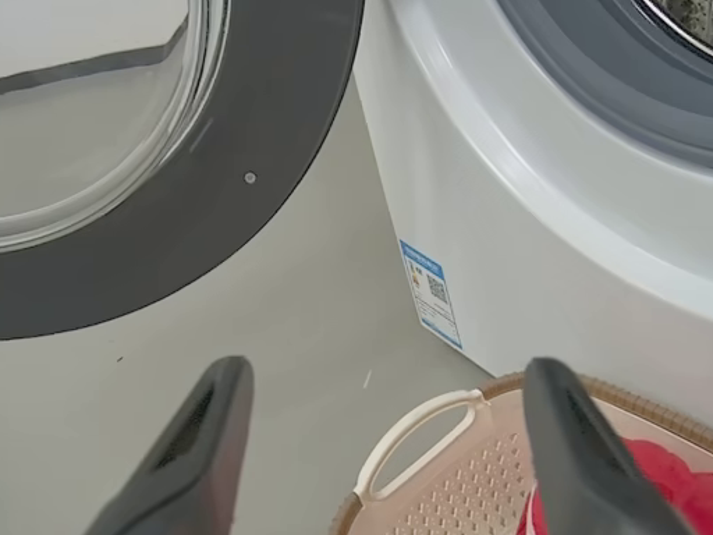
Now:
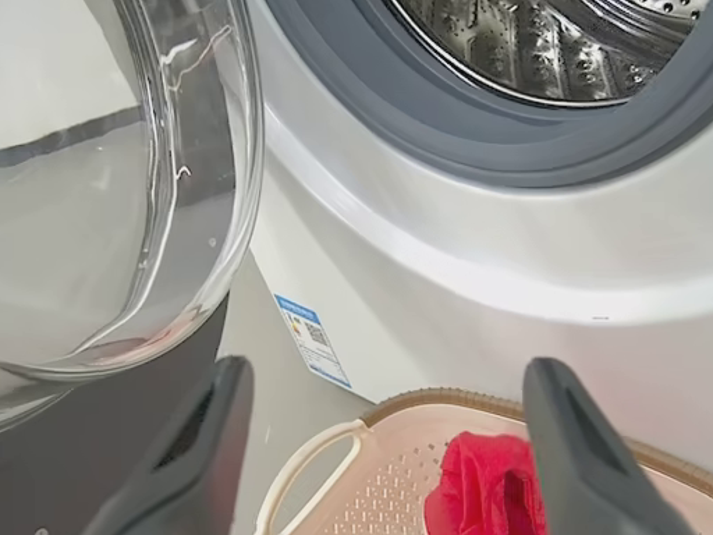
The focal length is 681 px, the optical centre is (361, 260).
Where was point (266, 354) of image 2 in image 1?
[373, 297]
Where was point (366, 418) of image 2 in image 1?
[486, 390]
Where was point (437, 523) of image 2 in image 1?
[547, 515]
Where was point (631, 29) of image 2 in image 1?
out of view
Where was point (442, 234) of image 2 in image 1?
[605, 208]
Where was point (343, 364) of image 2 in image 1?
[459, 325]
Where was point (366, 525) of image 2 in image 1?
[463, 497]
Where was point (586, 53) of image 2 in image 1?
out of view
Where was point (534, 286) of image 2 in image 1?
[706, 284]
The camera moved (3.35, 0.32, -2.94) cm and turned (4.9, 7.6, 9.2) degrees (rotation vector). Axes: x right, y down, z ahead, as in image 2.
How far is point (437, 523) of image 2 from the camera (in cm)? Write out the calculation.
Same point in image 1: (547, 515)
Lens distortion: small
Without the rotation = (547, 515) rotated by (-4.9, -7.6, -9.2) degrees = (500, 548)
Shift in x = 500 - 437 = 63 px
Pixels from centre = 500 - 361 = 139 px
Depth = (focal length × move right - pixels from centre × move ahead) / shift = (681 × 3.35 - 139 × (-2.94)) / 63 = (2281.35 - (-408.66)) / 63 = 2690.01 / 63 = 42.7 cm
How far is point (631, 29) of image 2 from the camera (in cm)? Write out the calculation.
Same point in image 1: out of view, so can't triangulate
Depth by eye ≈ 60.9 cm
